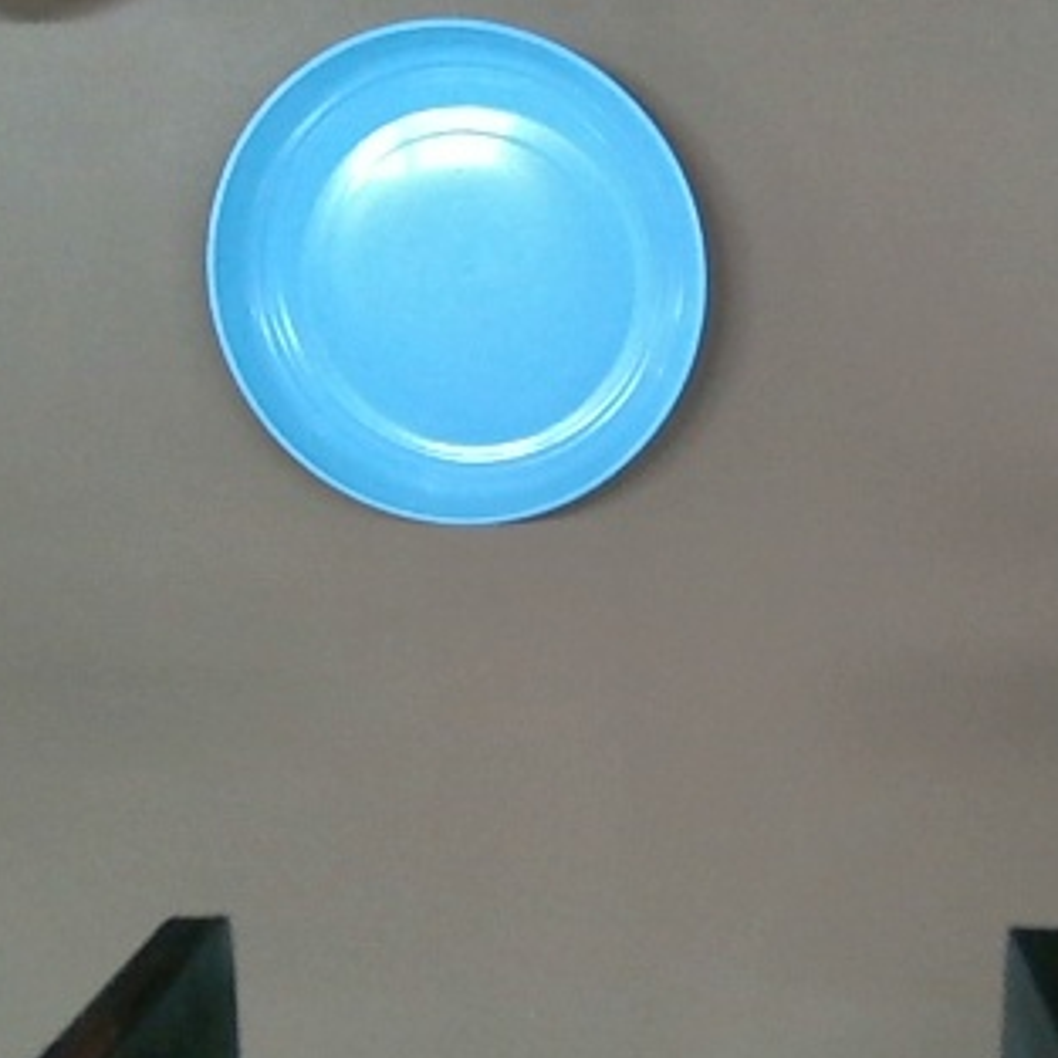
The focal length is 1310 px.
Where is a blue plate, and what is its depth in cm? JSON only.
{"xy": [458, 275], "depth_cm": 52.9}
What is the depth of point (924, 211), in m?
0.523
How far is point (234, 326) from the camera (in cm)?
52.2
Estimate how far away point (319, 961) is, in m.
0.602
